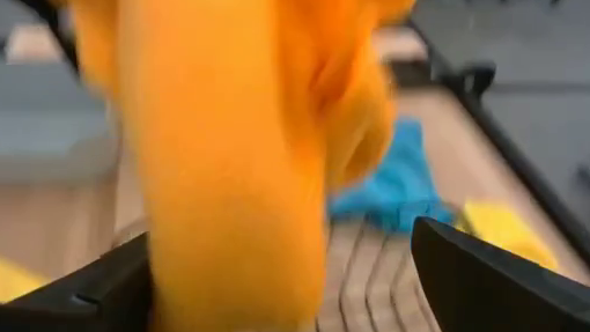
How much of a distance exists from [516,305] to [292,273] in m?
0.04

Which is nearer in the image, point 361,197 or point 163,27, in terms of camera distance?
point 163,27

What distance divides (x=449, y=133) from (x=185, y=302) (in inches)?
22.68

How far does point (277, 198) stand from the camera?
0.07 metres

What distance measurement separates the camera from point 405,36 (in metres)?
0.75

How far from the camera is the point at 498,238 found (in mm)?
424

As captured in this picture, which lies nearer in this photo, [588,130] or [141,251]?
[141,251]

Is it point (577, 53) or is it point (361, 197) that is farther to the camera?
point (577, 53)

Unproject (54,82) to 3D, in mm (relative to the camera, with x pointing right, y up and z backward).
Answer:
(-294, 102, -440)

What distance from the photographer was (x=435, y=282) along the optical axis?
9.6cm

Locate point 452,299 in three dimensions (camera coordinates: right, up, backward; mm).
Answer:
(36, -31, -89)

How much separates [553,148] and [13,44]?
2261 millimetres

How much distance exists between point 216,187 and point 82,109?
19.22 inches

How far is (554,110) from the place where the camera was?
86.82 inches

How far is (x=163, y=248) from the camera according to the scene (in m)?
0.07

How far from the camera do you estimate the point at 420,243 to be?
0.10 m

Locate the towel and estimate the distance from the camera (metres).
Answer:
(236, 162), 0.068 metres

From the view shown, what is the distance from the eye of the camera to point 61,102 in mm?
459
